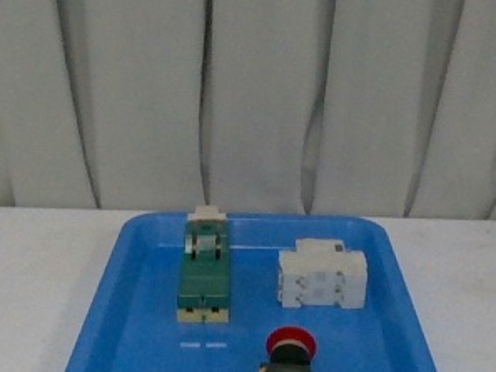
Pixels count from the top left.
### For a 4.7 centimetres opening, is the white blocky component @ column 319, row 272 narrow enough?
No

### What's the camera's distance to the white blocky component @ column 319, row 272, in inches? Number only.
22.7

